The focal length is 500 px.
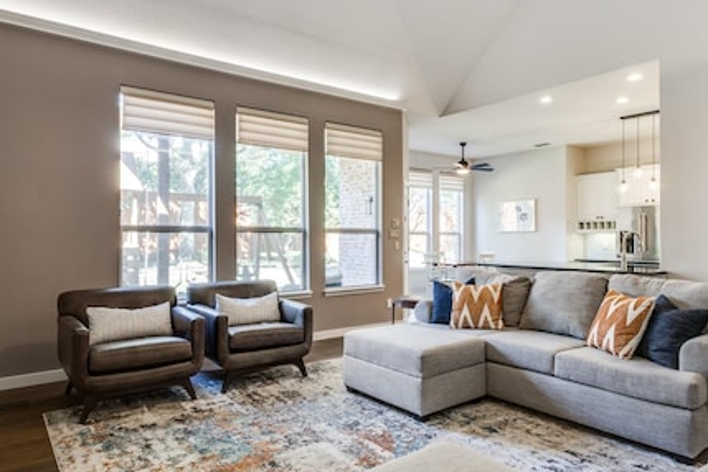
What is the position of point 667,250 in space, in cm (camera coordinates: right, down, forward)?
(294, 13, 445)

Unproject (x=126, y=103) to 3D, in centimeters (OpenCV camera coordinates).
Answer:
(-199, -117, 462)

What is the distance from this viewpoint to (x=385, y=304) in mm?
6385

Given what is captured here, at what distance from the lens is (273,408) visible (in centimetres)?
353

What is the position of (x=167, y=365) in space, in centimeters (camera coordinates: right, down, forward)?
(-129, 91, 363)

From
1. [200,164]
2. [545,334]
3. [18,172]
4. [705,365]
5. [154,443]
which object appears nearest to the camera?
[705,365]

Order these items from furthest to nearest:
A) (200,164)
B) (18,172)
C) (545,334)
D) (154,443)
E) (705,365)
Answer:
1. (200,164)
2. (18,172)
3. (545,334)
4. (154,443)
5. (705,365)

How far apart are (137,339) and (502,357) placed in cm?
262

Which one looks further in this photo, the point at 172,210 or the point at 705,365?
the point at 172,210

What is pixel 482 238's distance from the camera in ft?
31.8

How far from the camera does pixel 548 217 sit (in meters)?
8.42

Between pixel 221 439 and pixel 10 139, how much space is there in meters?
2.95

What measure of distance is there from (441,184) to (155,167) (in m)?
5.76

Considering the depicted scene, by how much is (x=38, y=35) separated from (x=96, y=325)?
2429 millimetres

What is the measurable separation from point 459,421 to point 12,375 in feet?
11.4

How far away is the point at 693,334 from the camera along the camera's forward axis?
2.72m

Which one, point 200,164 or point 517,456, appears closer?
point 517,456

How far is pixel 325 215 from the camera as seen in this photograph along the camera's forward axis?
5925 mm

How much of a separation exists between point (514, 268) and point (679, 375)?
88.1 inches

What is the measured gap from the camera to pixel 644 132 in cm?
704

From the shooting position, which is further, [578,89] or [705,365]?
[578,89]

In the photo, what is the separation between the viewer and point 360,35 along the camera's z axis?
17.4 ft

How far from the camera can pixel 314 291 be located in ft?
18.9
